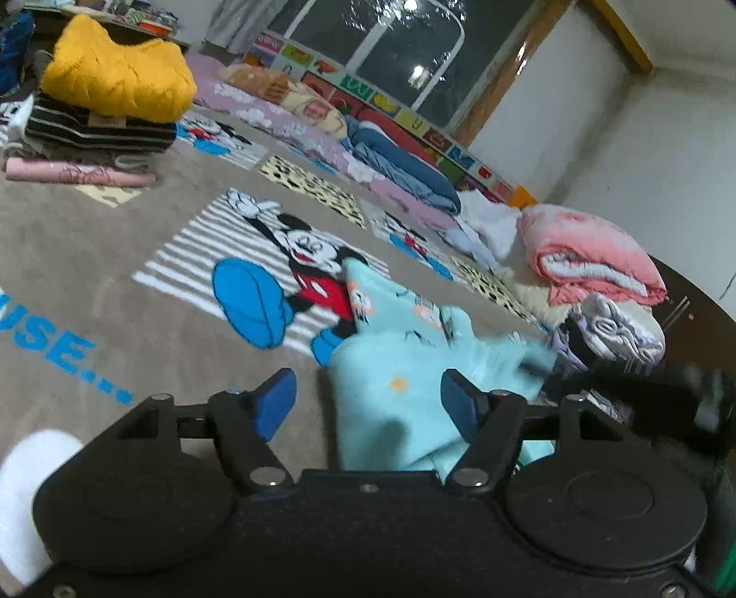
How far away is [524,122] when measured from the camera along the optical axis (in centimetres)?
169.6

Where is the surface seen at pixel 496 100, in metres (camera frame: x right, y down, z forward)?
(0.711, -1.105, 1.621)

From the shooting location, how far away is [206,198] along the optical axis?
41.0cm

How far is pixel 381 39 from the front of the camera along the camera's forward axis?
1.408 m

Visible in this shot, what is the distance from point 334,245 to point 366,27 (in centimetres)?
153.8

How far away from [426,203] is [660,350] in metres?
1.050

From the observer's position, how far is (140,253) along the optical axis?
0.810 ft

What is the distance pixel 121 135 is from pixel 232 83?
3.572 ft

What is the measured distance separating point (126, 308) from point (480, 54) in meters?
2.069

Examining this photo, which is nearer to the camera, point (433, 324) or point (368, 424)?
point (368, 424)

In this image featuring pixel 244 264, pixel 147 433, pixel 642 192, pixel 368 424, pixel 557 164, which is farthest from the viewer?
pixel 557 164

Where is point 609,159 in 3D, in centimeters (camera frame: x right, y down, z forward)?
(147.4, -84.4, 162.0)

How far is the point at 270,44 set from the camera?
1.296 meters

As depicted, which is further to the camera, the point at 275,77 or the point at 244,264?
the point at 275,77

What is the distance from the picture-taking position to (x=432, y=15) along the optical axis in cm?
135.2

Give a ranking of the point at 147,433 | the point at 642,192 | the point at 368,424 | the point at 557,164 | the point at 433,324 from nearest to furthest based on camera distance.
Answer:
1. the point at 147,433
2. the point at 368,424
3. the point at 433,324
4. the point at 642,192
5. the point at 557,164

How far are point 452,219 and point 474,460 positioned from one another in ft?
4.692

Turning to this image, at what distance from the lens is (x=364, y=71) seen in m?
1.497

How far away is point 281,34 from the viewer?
4.238 ft

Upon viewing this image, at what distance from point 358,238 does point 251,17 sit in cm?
142.5

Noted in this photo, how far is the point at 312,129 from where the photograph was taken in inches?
47.12

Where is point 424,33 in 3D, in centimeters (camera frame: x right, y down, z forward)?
(28.6, -138.9, 140.8)

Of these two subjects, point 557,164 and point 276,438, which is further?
point 557,164
